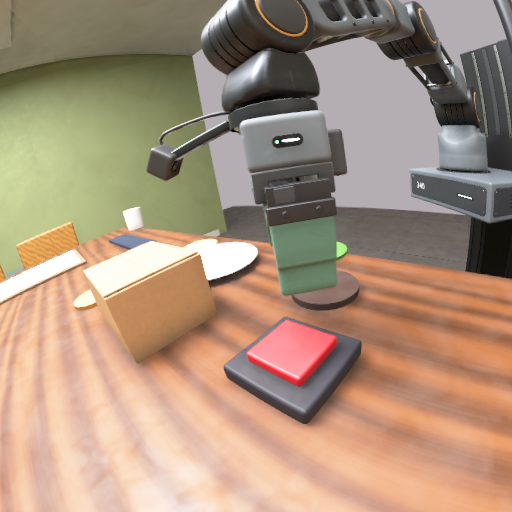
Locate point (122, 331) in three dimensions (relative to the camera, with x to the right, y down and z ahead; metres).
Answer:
(-0.147, 0.083, 0.255)

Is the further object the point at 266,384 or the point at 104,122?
the point at 104,122

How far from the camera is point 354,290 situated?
0.322 meters

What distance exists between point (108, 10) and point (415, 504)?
295.8cm

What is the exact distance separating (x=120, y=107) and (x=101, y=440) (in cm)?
326.0

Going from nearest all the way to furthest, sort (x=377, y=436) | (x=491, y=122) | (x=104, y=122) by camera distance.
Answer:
(x=377, y=436) < (x=491, y=122) < (x=104, y=122)

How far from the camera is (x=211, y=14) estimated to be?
1.899 meters

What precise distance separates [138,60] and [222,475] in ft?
12.196

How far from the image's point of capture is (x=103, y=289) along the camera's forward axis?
0.257m

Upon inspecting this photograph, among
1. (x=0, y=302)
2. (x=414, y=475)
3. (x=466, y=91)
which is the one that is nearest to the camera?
(x=414, y=475)

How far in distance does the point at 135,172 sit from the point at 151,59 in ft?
5.118

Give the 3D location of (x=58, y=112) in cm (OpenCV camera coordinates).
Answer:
(-208.7, -151.6, 191.2)

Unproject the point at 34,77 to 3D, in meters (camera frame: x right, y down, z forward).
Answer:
(-2.342, -1.887, 1.581)

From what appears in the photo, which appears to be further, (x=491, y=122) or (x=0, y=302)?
(x=0, y=302)

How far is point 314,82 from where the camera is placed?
0.158 m

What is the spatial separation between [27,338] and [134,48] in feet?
11.030

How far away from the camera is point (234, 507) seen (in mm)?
114

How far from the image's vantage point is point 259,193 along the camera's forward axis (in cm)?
15.8

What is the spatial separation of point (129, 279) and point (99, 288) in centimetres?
3.9

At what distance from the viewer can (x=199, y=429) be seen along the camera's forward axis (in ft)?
0.594

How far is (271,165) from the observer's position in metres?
0.151

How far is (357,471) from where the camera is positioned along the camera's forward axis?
124 mm

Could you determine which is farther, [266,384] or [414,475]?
[266,384]
